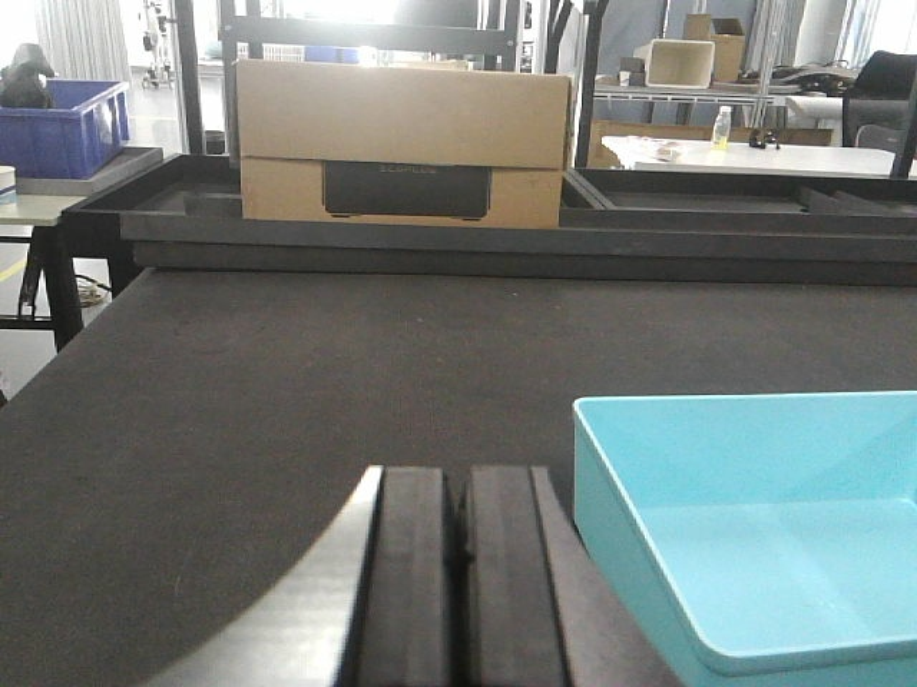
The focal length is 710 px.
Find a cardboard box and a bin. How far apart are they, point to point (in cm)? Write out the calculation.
Cardboard box: at (401, 143), depth ≈ 99.5 cm
Bin: at (760, 530), depth ≈ 54.8 cm
Offset across the image ≈ 50.4 cm
Depth offset = 99.5 − 54.8 = 44.7 cm
Total distance = √(offset across the image² + depth offset²) = √(50.4² + 44.7²) = 67.4 cm
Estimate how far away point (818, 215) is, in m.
1.292
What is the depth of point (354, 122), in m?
0.980
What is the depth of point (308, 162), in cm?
99.7
